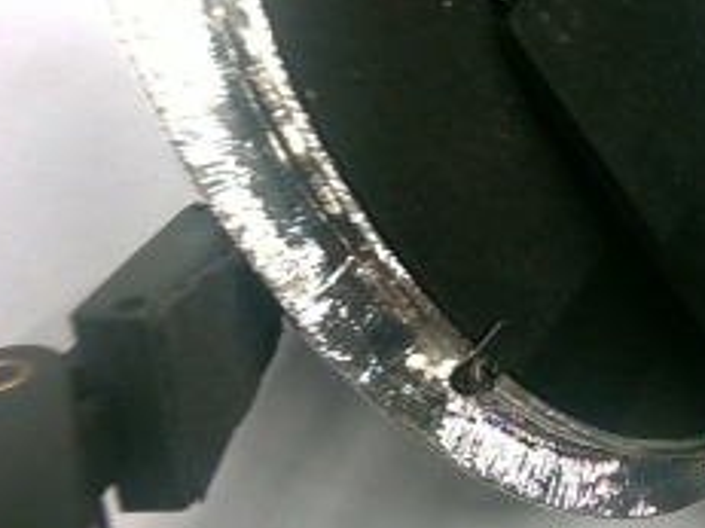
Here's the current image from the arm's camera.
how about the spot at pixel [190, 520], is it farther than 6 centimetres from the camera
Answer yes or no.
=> Yes.
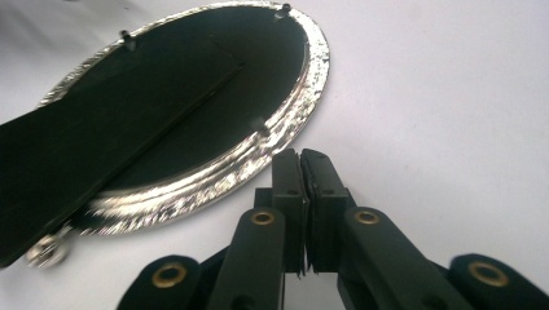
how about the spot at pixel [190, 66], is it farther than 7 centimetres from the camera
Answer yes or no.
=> Yes.
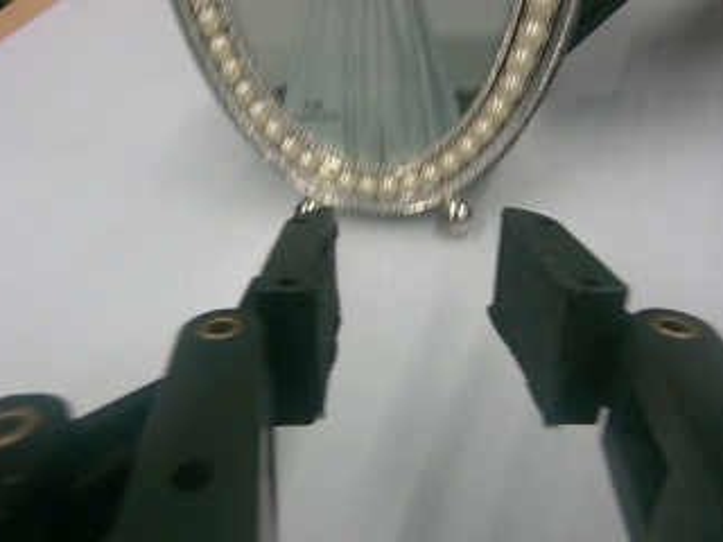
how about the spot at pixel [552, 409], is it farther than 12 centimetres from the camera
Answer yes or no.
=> No.
